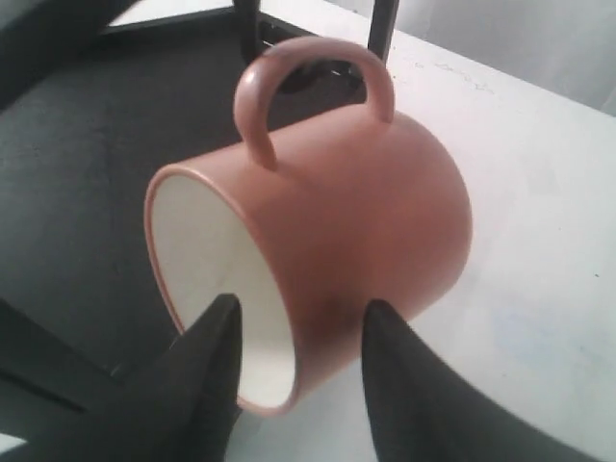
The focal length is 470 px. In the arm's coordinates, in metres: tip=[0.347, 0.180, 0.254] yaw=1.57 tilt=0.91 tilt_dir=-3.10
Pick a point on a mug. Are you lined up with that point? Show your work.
Mug: pixel (367, 212)
Spot straight below the gripper: (304, 337)
Gap right in the picture ≈ 0.017 m
Gap up in the picture ≈ 0.034 m
Picture right, in the arm's axes = (cos(yaw), sin(yaw)) = (cos(1.57), sin(1.57)) = (0.001, 1.000)
Picture up, in the arm's axes = (-sin(yaw), cos(yaw)) = (-1.000, 0.001)
Move = gap right × picture right + gap up × picture up = 0.017 × (0.001, 1.000) + 0.034 × (-1.000, 0.001) = (-0.034, 0.017) m
Goal = tip + move = (0.347, 0.180) + (-0.034, 0.017) = (0.313, 0.197) m
Distance to move = √((-0.034)² + 0.017²) = 0.038 m
Lined up (within 0.02 m)? 0.038 ≥ 0.02, so no
